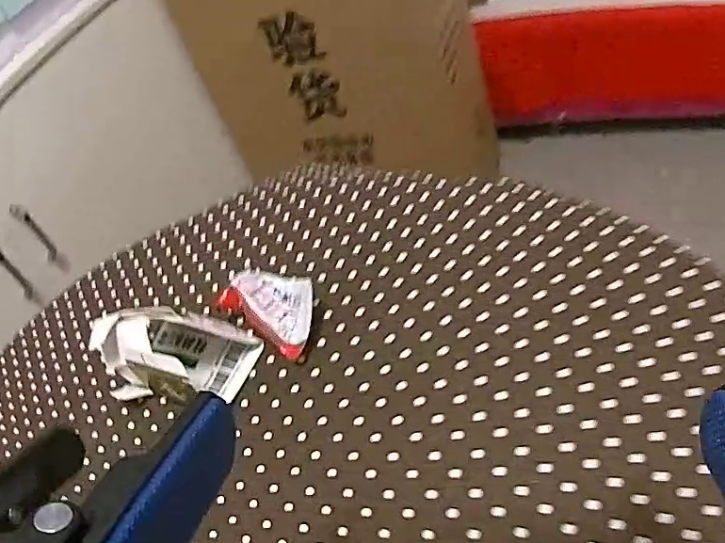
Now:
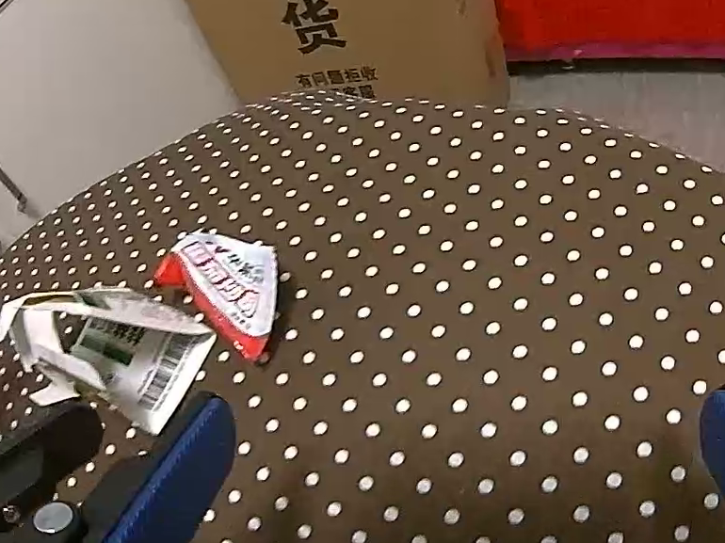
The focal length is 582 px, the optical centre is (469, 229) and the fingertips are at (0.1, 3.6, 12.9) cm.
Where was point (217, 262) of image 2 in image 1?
[264, 292]
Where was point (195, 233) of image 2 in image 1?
[244, 273]
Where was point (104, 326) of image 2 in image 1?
[175, 336]
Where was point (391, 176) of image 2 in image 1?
[393, 230]
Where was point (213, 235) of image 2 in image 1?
[258, 273]
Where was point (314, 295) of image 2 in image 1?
[338, 314]
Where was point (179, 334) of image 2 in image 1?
[237, 343]
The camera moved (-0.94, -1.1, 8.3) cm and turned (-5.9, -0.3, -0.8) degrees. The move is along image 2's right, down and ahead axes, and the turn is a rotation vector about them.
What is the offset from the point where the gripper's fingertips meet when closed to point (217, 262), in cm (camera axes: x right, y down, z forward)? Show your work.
Match in image 1: (264, 292)
Lens distortion: too large to triangulate
Estimated depth ≈ 19.7 cm
Right of the camera ≈ -9.2 cm
Down from the camera ≈ 1.2 cm
From the fingertips = (right, down, depth) - fingertips = (-9.2, 1.2, 19.7) - (0.1, 3.6, 12.9) = (-9.3, -2.4, 6.8) cm
Between the fingers? no
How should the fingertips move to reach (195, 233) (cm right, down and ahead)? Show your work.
Match in image 1: (244, 273)
Lens distortion: too large to triangulate
Estimated depth ≈ 20.7 cm
Right of the camera ≈ -10.6 cm
Down from the camera ≈ 0.2 cm
From the fingertips = (right, down, depth) - fingertips = (-10.6, 0.2, 20.7) - (0.1, 3.6, 12.9) = (-10.7, -3.4, 7.8) cm
Between the fingers? no
